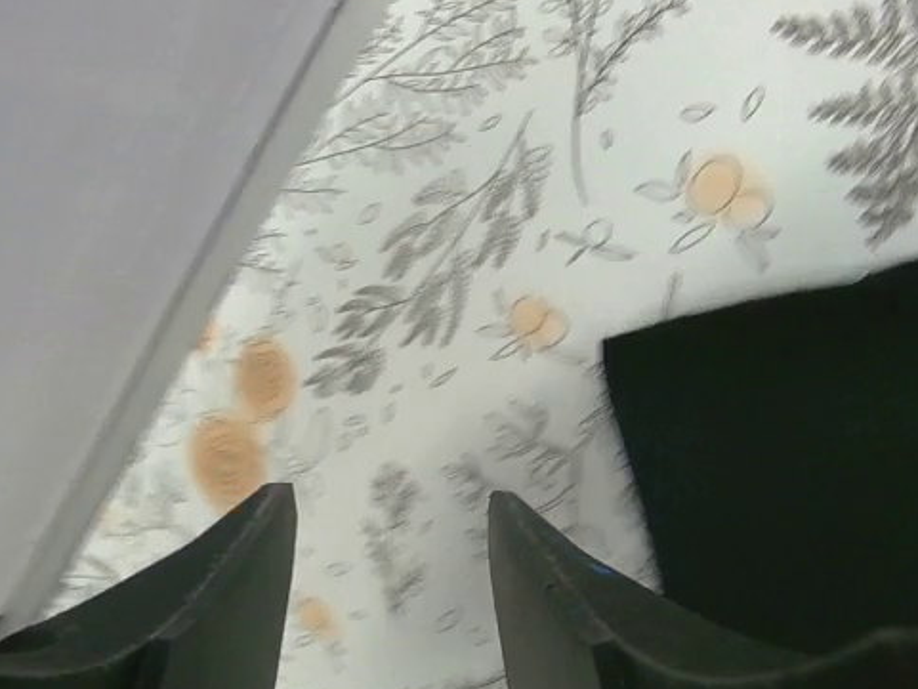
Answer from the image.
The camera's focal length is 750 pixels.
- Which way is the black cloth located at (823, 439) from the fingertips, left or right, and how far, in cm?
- 10.2 centimeters to the right
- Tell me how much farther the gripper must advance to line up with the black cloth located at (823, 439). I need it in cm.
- 2.6 centimeters
